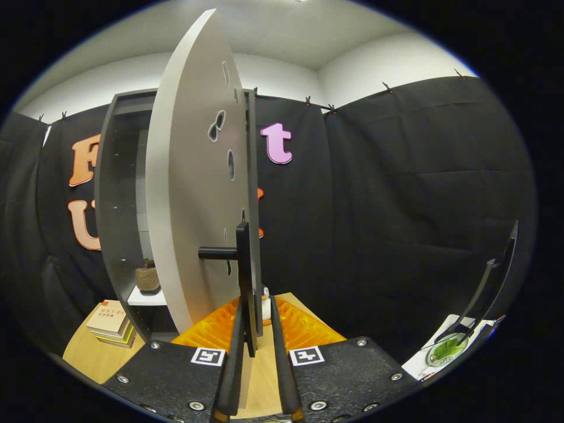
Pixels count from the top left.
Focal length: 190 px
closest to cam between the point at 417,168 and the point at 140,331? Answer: the point at 140,331
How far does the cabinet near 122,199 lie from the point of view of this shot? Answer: 41.6 cm
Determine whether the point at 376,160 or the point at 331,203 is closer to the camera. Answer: the point at 376,160
